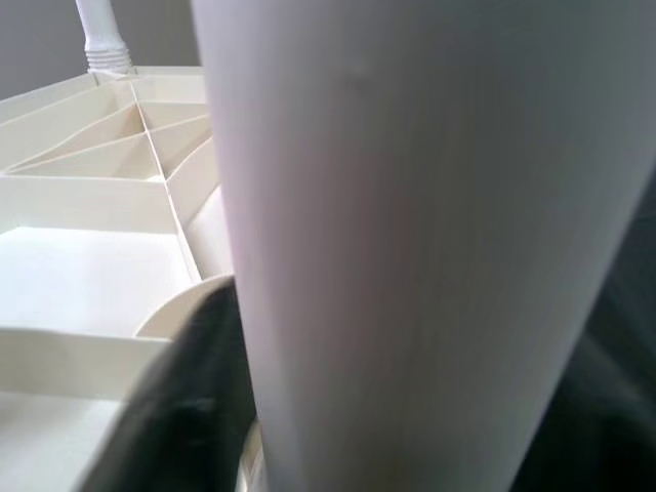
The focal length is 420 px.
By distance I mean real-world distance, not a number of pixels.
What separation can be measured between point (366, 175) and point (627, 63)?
0.03 m

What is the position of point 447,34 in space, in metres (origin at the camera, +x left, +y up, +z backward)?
(-0.012, 0.021, -0.041)

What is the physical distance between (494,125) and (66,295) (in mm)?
200

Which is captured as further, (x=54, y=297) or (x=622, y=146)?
(x=54, y=297)

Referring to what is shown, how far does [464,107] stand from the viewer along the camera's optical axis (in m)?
0.04

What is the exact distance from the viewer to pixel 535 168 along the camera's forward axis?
47mm

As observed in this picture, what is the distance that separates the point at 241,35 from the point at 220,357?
0.146ft

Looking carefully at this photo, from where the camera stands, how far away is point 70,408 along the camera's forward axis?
0.437 ft

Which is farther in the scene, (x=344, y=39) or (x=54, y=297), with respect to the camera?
(x=54, y=297)

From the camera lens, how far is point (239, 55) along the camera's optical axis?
49 millimetres

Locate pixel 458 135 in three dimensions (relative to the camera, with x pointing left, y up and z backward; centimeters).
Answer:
(-1.4, 1.2, -4.5)

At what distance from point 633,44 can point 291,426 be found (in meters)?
0.06

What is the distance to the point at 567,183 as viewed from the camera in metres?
0.05

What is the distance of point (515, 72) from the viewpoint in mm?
42

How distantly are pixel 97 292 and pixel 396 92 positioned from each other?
0.19 meters

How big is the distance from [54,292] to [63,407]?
7.4 cm

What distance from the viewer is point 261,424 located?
0.215 feet

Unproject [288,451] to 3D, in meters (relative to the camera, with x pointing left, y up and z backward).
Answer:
(0.006, -0.032, -0.063)

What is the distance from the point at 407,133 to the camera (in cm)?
4.6

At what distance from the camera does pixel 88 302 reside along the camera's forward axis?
0.18 metres

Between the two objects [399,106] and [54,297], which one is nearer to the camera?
[399,106]
